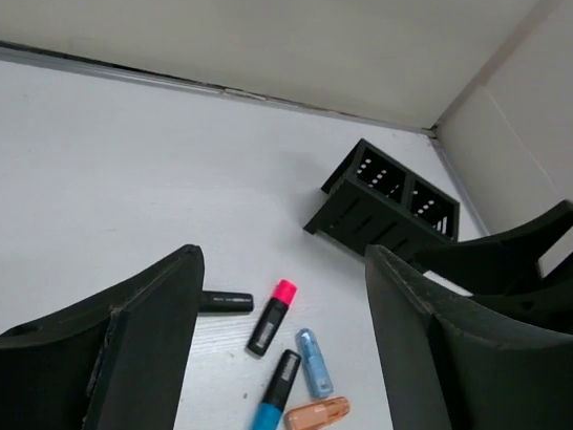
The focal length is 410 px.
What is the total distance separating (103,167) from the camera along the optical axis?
0.543 metres

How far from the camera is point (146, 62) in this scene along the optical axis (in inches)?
26.32

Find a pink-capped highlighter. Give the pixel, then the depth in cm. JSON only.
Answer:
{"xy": [272, 317], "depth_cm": 51.0}

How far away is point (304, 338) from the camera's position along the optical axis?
1.710 feet

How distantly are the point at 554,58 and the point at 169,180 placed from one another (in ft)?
2.476

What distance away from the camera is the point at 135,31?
2.037 feet

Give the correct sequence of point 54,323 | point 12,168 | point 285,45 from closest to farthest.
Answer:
point 54,323, point 12,168, point 285,45

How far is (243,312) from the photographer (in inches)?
20.06

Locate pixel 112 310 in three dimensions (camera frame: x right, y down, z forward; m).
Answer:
(-0.036, 0.020, 0.087)

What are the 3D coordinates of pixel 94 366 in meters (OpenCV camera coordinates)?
(-0.034, 0.027, 0.073)

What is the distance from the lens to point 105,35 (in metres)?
0.613

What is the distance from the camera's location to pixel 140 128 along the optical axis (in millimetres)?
606

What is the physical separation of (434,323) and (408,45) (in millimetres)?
814

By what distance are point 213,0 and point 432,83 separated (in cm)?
51.7

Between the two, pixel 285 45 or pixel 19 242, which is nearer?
pixel 19 242

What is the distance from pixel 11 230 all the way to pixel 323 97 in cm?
59.9

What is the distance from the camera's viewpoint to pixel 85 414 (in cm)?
7.0
